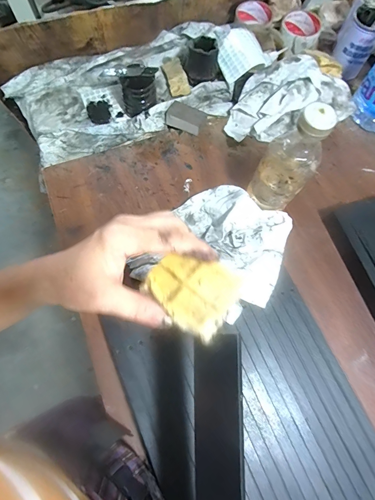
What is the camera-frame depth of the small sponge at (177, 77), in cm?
60.3
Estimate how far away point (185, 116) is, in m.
0.556
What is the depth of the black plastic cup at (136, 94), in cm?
55.2
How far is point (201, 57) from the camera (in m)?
0.559
